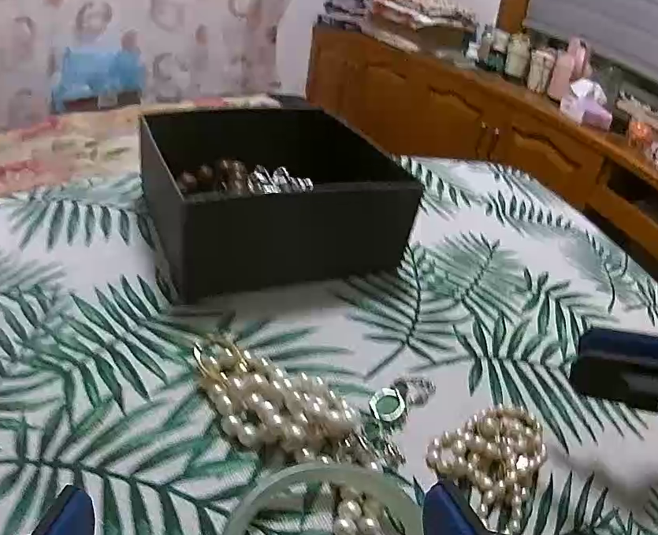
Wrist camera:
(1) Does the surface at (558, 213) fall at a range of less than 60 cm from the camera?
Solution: Yes.
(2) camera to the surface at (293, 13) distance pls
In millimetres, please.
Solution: The camera is 2069 mm from the surface at (293, 13).
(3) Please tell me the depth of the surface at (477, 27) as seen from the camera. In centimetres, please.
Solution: 180.3 cm.
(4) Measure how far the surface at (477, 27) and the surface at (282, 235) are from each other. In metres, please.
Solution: Best guess: 1.987 m.
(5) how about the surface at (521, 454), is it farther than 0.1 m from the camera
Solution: Yes.
